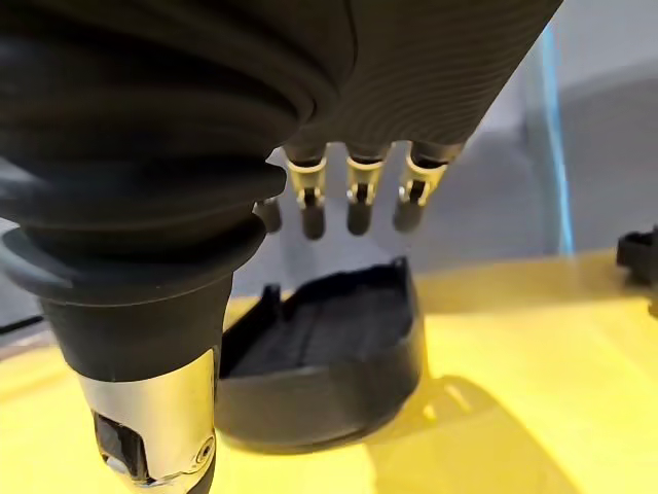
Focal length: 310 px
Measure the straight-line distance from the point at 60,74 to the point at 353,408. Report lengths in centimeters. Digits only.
17.2
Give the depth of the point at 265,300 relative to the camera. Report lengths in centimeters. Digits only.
33.5
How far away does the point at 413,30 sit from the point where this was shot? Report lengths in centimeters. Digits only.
5.9
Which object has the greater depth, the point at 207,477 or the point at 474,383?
point at 474,383
